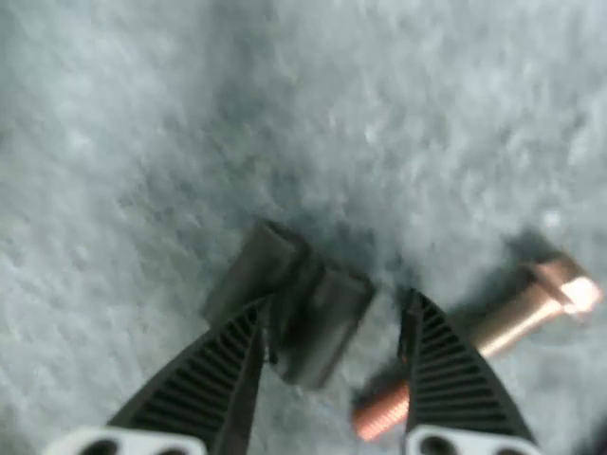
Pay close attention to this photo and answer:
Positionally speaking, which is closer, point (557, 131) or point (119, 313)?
point (557, 131)

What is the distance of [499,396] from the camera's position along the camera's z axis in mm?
83

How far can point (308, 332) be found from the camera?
0.113 metres

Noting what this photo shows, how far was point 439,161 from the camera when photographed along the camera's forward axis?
0.111 metres

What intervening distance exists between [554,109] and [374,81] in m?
0.045

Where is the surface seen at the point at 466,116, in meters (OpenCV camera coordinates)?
(0.039, -0.029, 0.110)

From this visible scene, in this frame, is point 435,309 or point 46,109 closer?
point 435,309

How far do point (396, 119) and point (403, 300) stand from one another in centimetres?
4.8

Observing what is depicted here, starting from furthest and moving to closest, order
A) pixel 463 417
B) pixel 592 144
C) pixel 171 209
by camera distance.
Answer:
pixel 171 209 > pixel 592 144 > pixel 463 417

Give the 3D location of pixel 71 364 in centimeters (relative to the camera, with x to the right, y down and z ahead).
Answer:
(-8.1, 4.5, 14.2)

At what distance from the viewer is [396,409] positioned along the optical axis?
11.3cm

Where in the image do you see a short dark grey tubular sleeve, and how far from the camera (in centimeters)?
(289, 318), 11.8 centimeters

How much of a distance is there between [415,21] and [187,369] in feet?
0.332

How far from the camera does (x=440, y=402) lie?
8.3 centimetres

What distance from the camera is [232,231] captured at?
4.97 inches

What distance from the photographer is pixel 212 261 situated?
5.04 inches

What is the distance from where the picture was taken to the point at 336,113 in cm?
11.8

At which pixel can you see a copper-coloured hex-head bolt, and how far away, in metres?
(517, 318), 0.104 metres

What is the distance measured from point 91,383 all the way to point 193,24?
0.118 m
